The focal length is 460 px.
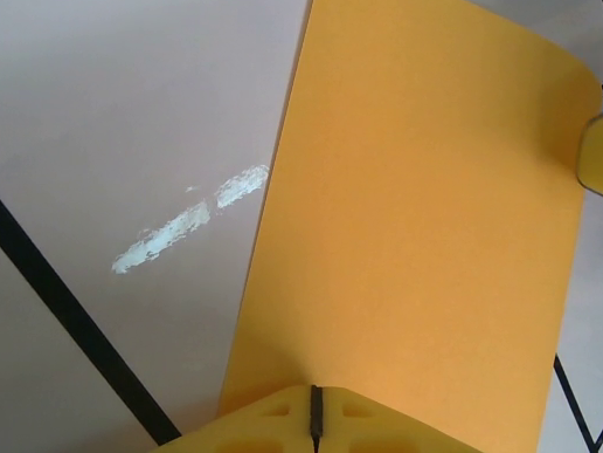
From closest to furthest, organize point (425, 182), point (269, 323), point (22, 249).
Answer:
point (22, 249) < point (269, 323) < point (425, 182)

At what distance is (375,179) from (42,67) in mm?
69

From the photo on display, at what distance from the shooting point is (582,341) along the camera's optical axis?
15.3 cm

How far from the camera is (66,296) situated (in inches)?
2.91

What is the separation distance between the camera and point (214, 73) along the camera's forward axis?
89mm

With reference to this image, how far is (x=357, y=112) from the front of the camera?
10.6 cm

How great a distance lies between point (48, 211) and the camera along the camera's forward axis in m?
0.073

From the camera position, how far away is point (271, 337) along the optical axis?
0.092m

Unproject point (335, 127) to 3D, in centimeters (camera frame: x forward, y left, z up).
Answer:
(10.3, -0.8, 2.2)

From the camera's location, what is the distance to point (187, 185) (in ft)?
0.279

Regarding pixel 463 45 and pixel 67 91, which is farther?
pixel 463 45

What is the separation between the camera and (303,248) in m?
0.097

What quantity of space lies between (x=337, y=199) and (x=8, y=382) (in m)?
0.068

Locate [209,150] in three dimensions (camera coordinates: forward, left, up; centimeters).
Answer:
(8.8, 1.7, 1.4)

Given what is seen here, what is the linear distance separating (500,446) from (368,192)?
8.4 centimetres

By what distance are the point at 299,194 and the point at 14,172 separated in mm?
51

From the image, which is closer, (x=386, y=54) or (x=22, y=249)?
(x=22, y=249)

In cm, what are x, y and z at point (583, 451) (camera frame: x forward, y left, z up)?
(15.1, -9.6, -7.6)

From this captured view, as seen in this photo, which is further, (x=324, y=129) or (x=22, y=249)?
(x=324, y=129)

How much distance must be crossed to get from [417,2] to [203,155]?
0.233ft

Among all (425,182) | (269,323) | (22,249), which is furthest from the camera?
(425,182)

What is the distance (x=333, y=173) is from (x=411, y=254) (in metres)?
0.029

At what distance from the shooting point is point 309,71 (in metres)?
0.100
